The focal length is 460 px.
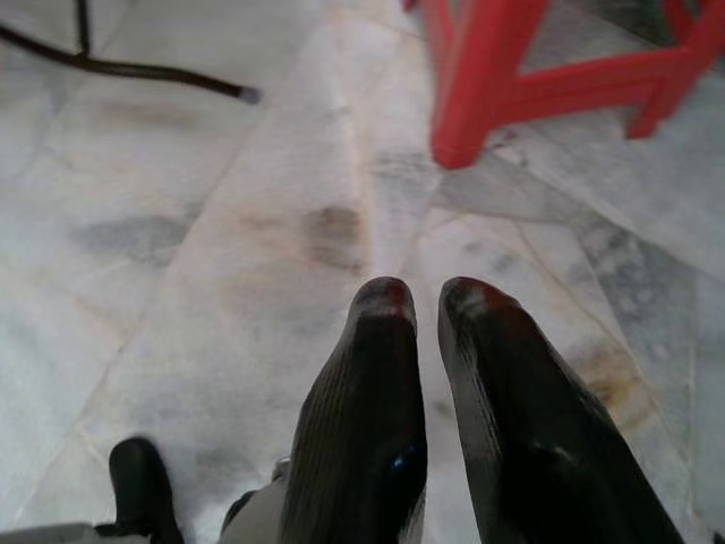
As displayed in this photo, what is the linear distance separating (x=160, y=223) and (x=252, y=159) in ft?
0.585

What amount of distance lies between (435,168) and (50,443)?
2.308 ft

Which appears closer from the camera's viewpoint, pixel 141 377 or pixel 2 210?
pixel 141 377

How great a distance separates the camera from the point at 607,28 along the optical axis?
2.639ft

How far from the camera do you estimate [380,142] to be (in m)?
0.728

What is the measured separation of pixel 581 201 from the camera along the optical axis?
0.699 m

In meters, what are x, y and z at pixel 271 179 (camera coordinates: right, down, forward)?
(-0.146, -0.141, 0.728)

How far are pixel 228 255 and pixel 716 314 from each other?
2.382 feet

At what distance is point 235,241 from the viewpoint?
708 millimetres

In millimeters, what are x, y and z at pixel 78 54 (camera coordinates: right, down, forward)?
(-405, -304, 648)

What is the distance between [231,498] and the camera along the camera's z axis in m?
0.628

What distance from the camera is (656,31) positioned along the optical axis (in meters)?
0.807

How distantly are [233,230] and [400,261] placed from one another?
26.3 cm

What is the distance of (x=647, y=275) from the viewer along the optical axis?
67.5cm

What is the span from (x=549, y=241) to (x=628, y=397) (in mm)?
245

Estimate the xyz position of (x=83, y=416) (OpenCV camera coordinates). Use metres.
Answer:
(-0.410, 0.217, 0.669)

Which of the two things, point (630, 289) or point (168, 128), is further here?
point (168, 128)

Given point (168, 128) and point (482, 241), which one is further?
point (168, 128)

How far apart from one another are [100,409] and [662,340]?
823mm

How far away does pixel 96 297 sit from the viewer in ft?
2.322

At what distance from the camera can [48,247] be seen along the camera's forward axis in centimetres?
73.6
